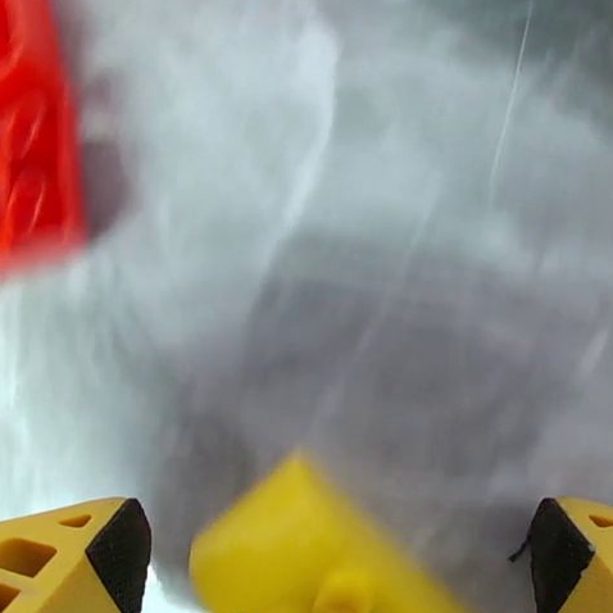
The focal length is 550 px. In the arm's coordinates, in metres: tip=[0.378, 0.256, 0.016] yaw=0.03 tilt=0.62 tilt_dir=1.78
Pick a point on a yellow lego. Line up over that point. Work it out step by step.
Yellow lego: pixel (294, 570)
Going straight down, the gripper lands at: (345, 532)
Gap right in the image ≈ -0.007 m
Gap up in the image ≈ -0.002 m
Image right, in the arm's axes = (cos(yaw), sin(yaw)) = (cos(0.03), sin(0.03)) = (1.000, 0.030)
Image up, in the arm's axes = (-sin(yaw), cos(yaw)) = (-0.030, 1.000)
Move = gap right × image right + gap up × image up = -0.007 × (1.000, 0.030) + (-0.002) × (-0.030, 1.000) = (-0.007, -0.002) m
Target = tip + move = (0.378, 0.256) + (-0.007, -0.002) = (0.371, 0.254) m
Length of the move = √((-0.007)² + (-0.002)²) = 0.007 m
Lined up before moving (within 0.02 m)? 0.007 < 0.02, so yes
